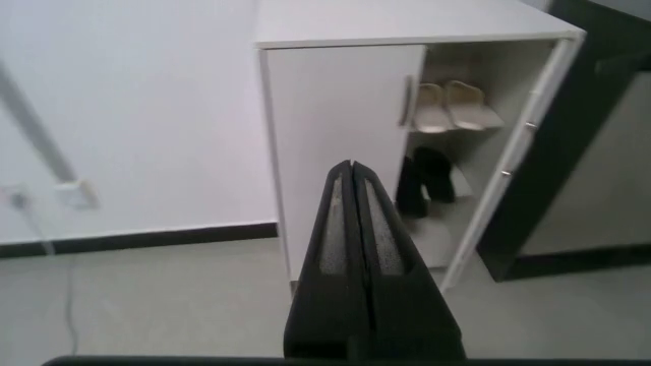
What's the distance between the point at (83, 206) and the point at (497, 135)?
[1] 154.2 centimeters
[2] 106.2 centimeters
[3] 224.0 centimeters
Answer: 2
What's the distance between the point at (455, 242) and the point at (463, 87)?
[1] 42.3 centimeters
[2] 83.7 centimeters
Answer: 1
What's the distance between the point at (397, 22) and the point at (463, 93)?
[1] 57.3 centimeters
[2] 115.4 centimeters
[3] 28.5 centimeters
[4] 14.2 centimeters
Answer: 3
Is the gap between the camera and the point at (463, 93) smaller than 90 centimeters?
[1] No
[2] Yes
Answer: 2
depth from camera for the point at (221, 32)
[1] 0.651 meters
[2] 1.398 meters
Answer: 1
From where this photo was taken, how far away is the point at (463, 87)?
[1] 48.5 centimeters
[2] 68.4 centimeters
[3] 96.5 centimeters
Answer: 2
